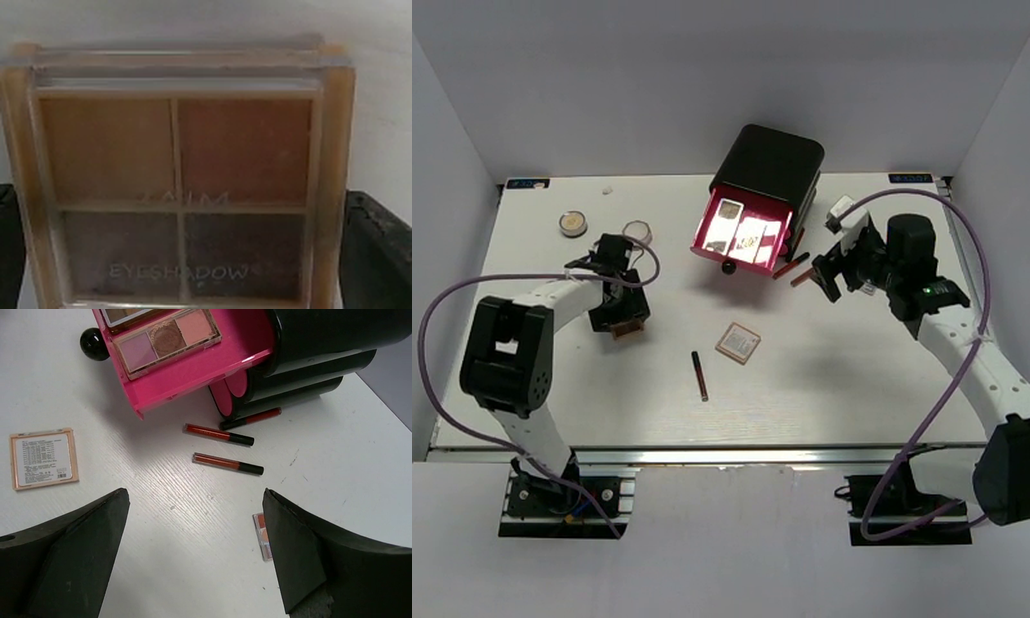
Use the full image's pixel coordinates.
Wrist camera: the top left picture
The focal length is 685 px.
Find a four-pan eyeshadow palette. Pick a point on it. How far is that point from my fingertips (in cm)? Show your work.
Where the fingertips would meet: at (181, 205), depth ≈ 14.9 cm
Four-pan eyeshadow palette: at (177, 191), depth ≈ 13.3 cm
Ahead = object depth − fingertip depth = 13.3 − 14.9 = -1.6 cm
Right of the fingertips ≈ 0.0 cm
Down from the fingertips ≈ -0.4 cm
Total distance = √(ahead² + right² + down²) = √((-1.6)² + 0.0² + (-0.4)²) = 1.6 cm
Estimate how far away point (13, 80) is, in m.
0.124
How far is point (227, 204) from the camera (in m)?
0.134
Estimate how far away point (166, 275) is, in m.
0.143
